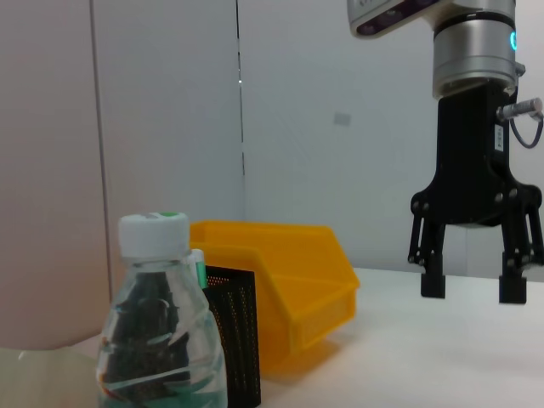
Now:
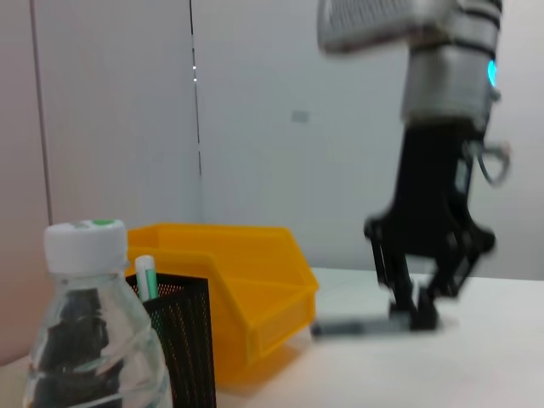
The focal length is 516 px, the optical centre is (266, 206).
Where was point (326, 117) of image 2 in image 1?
[369, 119]
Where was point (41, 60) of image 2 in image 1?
[99, 65]
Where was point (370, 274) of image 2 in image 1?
[410, 275]
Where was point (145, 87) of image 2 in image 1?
[193, 89]
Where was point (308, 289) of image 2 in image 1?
[350, 286]
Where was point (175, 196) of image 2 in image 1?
[219, 195]
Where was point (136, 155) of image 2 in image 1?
[184, 155]
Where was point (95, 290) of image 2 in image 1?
[163, 273]
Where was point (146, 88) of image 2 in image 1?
[194, 91]
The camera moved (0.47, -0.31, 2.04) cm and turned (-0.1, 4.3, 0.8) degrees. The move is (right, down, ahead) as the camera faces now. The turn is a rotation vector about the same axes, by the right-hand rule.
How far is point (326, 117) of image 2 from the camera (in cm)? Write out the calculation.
Match in image 1: (369, 119)
Lens distortion: small
Without the rotation = (369, 119) rotated by (0.1, -4.3, -0.8) degrees = (328, 118)
Disparity in x = 328 − 326 = 2 px, too small to triangulate
Depth by eye ≈ 87.6 cm
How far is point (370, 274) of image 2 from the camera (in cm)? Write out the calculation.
Match in image 1: (410, 275)
Lens distortion: small
Without the rotation = (410, 275) rotated by (0.1, -4.3, -0.8) degrees = (370, 271)
Disparity in y = 271 − 274 = -3 px, too small to triangulate
Depth by eye ≈ 80.9 cm
